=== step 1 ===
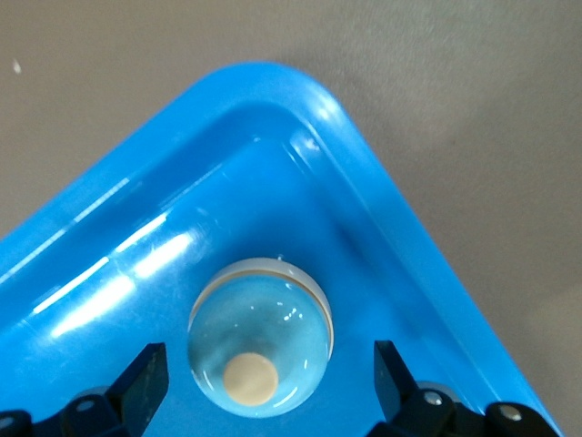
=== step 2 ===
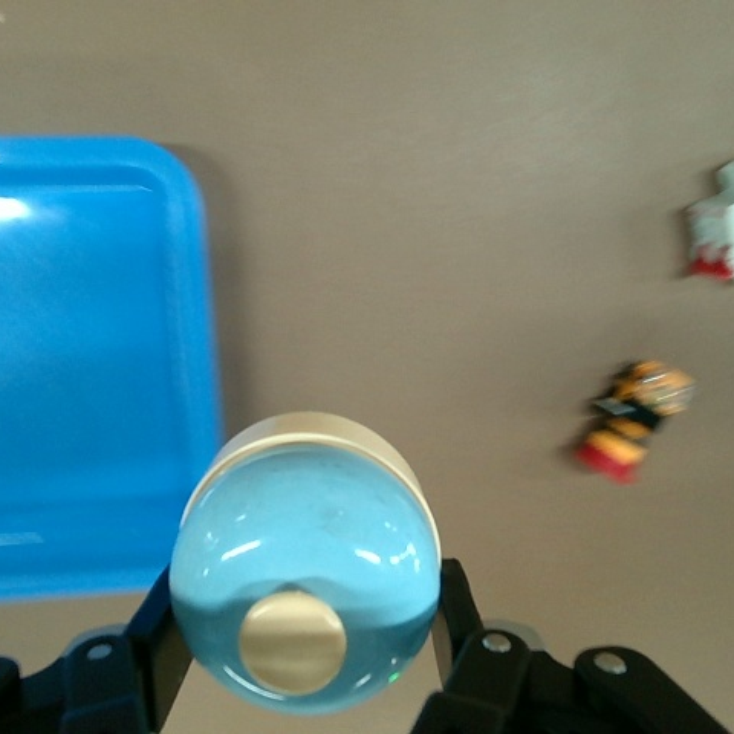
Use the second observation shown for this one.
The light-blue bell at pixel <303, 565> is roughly 2.3 inches across.
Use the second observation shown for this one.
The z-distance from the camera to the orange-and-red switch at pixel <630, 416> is 14.5 inches.
